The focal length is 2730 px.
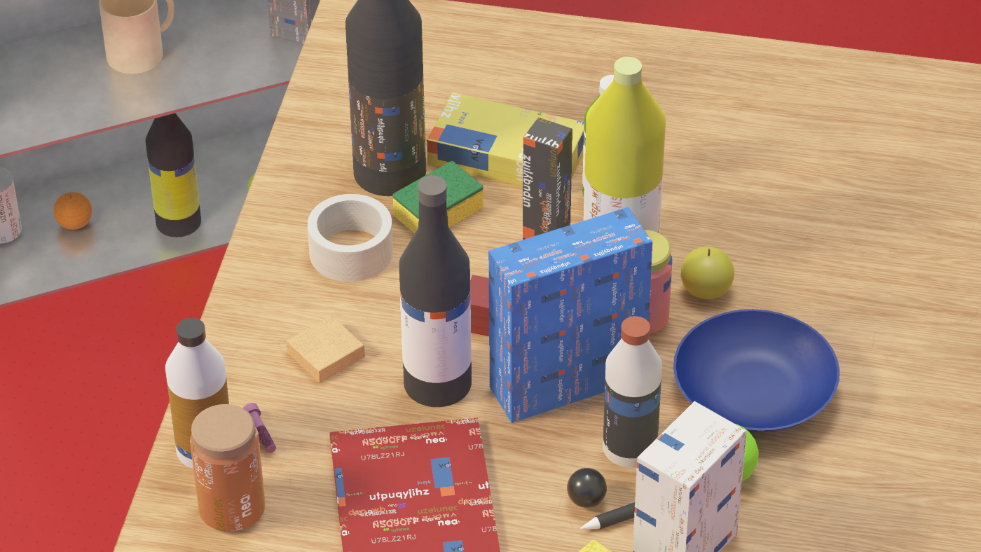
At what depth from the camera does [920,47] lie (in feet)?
16.067

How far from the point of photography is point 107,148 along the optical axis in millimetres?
4651

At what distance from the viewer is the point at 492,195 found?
3267mm

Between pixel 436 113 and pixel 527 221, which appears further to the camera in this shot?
pixel 436 113

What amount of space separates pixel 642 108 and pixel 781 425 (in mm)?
377

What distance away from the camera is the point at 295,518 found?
2.913m

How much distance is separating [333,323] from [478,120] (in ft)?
1.184

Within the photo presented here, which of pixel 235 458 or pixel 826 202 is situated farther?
pixel 826 202

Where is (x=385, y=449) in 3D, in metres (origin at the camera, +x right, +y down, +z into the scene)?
(-0.115, 0.189, 2.968)

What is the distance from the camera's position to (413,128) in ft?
10.521

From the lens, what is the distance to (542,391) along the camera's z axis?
2992mm

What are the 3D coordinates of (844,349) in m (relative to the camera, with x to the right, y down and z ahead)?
(0.399, 0.083, 3.083)

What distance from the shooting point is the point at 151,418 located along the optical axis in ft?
14.020

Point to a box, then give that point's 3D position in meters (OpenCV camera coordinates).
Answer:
(546, 177), at (0.064, -0.111, 3.074)

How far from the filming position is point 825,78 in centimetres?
341.4

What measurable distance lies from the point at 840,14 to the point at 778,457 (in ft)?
6.990

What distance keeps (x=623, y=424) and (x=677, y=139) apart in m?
0.539

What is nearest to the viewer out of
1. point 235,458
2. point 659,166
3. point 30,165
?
point 235,458
